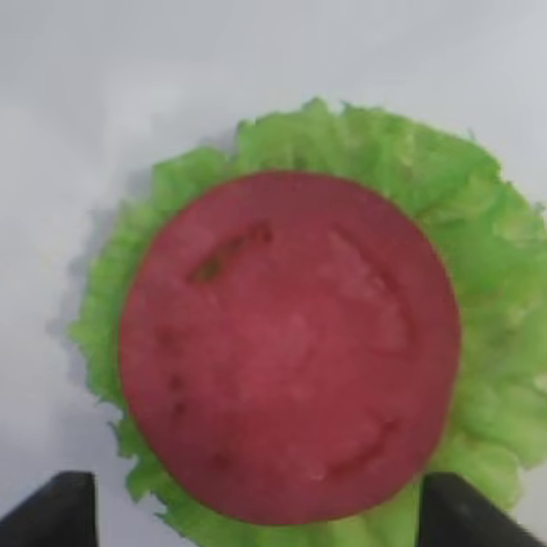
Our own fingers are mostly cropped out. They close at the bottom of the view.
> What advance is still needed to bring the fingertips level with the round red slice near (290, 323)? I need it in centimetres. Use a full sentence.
Along the gripper's pointing direction, the round red slice near (290, 323) lies ahead of the fingertips by 6.5cm.
